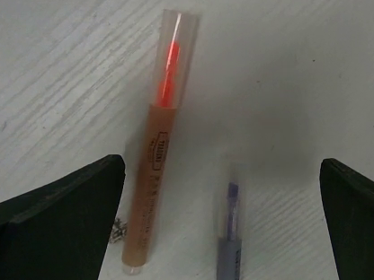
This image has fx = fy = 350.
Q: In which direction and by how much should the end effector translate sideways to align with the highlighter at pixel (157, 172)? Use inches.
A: 1.1 inches left
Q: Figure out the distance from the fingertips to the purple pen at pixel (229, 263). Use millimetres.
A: ~51 millimetres
